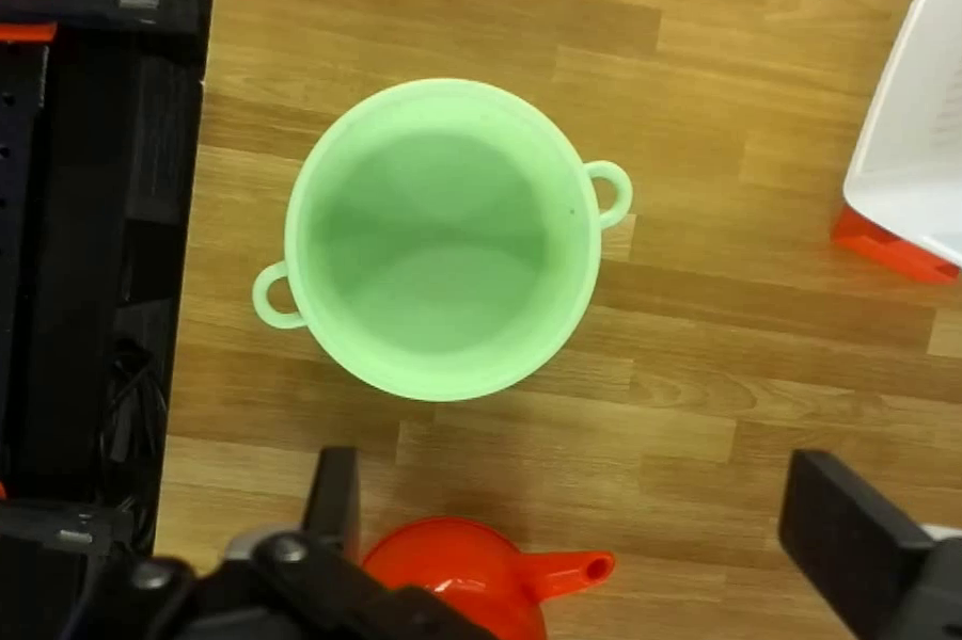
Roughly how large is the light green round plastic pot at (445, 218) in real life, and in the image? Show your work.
Physical span ≈ 15.5 cm
Edges: (377, 386), (508, 93)
Span in the image = √((508 - 377)² + (386 - 93)²) = 321 px
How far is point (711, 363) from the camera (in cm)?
45.8
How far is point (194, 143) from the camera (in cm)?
42.1
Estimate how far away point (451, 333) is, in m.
0.44
